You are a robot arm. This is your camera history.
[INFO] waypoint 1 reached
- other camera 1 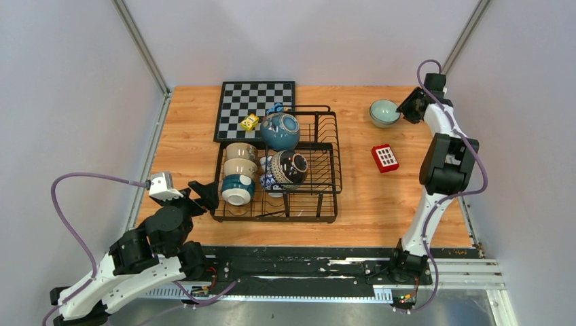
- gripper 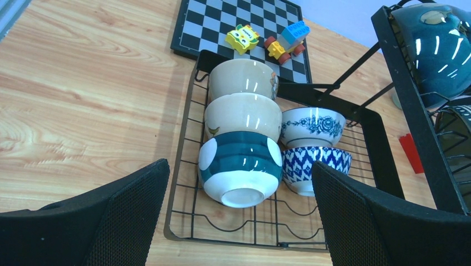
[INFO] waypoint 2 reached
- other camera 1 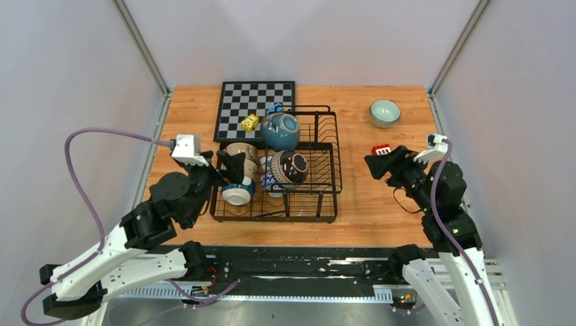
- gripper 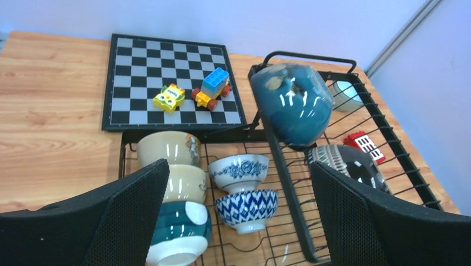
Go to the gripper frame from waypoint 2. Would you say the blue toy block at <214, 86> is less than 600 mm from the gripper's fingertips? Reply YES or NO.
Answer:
YES
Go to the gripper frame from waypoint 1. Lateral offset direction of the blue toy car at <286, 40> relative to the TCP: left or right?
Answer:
That's right.
